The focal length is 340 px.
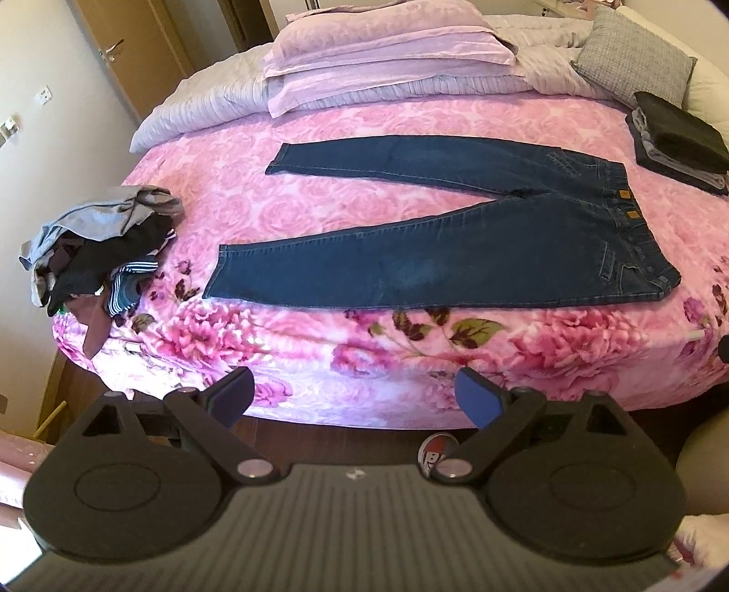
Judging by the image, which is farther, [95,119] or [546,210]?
[95,119]

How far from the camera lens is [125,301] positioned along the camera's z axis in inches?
23.62

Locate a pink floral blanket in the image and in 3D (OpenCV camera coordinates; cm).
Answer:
[365, 346], at (1.5, 8.0, 50.6)

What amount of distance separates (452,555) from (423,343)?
0.459 meters

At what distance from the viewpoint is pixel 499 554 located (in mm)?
38

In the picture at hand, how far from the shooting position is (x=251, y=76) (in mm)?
956

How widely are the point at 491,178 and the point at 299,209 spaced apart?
40.5 centimetres

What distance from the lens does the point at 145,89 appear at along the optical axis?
177.1 centimetres

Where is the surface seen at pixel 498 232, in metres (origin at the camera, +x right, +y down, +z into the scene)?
(0.245, -0.102, 0.552)

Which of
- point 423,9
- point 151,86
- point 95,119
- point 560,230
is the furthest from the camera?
point 151,86

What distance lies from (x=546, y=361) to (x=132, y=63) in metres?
2.699

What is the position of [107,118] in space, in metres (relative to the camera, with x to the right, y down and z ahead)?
(-1.600, -1.124, 1.587)

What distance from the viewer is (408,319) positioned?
513mm

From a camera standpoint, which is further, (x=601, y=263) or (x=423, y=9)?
(x=423, y=9)

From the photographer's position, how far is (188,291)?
0.628 metres

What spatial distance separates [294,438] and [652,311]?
94.5cm

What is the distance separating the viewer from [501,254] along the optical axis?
1.733 ft

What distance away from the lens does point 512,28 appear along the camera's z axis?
0.980 m
